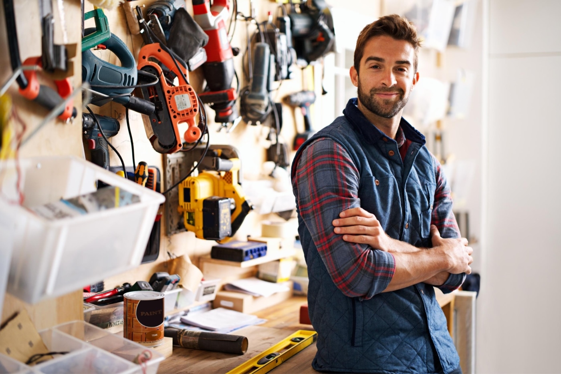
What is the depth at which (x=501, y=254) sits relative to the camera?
14.1 feet

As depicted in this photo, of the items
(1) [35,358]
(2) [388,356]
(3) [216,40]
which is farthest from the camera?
(3) [216,40]

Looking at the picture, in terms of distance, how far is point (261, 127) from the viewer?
7.59 ft

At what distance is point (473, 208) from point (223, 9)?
315 centimetres

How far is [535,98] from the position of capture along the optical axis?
4168 millimetres

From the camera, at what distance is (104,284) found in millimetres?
1590

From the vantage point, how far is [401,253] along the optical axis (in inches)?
54.5

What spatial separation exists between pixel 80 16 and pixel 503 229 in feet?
13.4

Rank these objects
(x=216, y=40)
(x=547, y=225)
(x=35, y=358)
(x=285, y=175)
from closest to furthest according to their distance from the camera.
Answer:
(x=35, y=358) → (x=216, y=40) → (x=285, y=175) → (x=547, y=225)

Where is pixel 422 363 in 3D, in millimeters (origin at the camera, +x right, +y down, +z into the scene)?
(407, 505, 1438)

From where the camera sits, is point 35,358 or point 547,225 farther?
point 547,225

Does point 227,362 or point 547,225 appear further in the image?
point 547,225

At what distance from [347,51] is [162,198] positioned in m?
2.42

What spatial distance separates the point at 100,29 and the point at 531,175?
12.7ft

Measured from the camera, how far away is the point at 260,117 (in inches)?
83.2

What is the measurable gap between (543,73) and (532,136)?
0.52 metres

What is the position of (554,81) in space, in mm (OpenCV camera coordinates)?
(2251, -867, 4121)

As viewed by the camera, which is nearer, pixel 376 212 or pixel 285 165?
pixel 376 212

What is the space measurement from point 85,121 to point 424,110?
2818 mm

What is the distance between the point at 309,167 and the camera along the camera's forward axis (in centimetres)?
140

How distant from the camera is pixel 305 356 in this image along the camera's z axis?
162 centimetres

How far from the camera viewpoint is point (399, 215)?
4.90 ft

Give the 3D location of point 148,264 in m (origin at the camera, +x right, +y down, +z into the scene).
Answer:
(-0.47, 0.27, 1.76)
